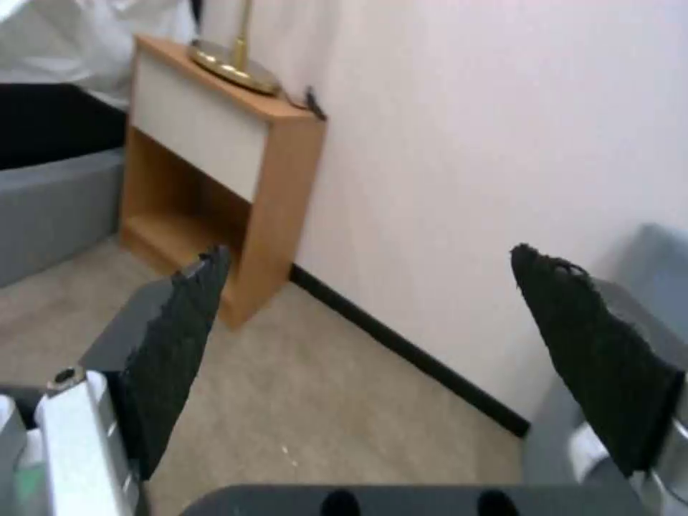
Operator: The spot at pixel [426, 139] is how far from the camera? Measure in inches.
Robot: 38.5 in
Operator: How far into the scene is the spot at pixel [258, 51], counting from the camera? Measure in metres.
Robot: 1.101 m
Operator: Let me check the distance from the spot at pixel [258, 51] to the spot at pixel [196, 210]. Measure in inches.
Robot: 17.1 in
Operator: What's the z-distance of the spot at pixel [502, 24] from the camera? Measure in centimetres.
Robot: 86.4 cm
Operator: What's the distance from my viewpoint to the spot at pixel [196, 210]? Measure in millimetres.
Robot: 1166 mm
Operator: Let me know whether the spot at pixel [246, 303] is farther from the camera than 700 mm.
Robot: Yes
